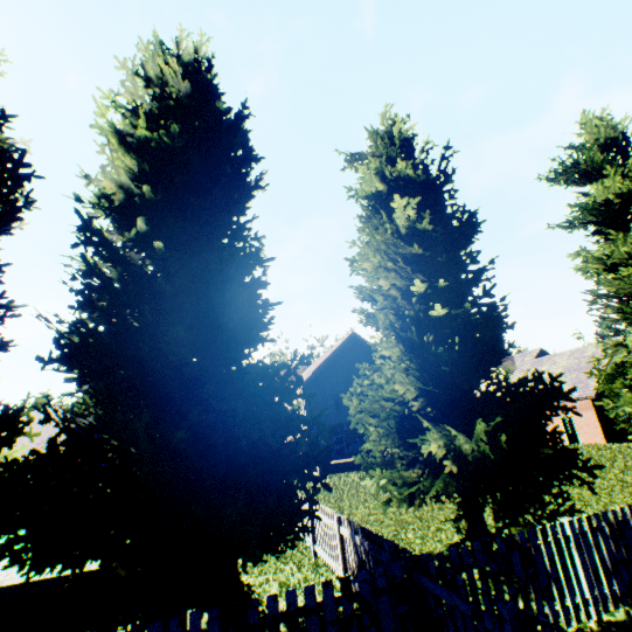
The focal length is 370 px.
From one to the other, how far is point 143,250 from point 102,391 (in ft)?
7.66

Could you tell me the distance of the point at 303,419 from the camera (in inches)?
281

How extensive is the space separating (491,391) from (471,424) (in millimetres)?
981

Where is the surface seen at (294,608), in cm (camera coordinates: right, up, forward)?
(-25, -335, 449)

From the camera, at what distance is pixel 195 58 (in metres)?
8.53

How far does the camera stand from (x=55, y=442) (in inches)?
166

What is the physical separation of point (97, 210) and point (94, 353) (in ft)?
12.3

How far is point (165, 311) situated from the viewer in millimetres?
6295

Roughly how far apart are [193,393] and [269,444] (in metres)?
1.48

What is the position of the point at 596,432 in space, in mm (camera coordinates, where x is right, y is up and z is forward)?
(20868, -8641, 28735)

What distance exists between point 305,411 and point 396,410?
23.4 meters

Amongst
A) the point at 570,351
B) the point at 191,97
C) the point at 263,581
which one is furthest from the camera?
the point at 570,351

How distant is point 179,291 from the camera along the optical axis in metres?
6.02

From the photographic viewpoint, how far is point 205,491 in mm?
5161

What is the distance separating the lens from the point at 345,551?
7.72 meters

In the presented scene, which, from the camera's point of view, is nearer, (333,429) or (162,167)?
(162,167)

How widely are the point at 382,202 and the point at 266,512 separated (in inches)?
334

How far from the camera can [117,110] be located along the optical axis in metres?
7.59

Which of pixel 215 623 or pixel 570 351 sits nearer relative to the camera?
pixel 215 623

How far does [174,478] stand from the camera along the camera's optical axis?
6.22 metres

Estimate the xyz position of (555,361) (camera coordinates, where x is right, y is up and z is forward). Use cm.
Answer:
(2275, -426, 3625)

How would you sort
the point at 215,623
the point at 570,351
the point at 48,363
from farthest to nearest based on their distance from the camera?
1. the point at 570,351
2. the point at 48,363
3. the point at 215,623

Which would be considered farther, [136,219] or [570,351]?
[570,351]
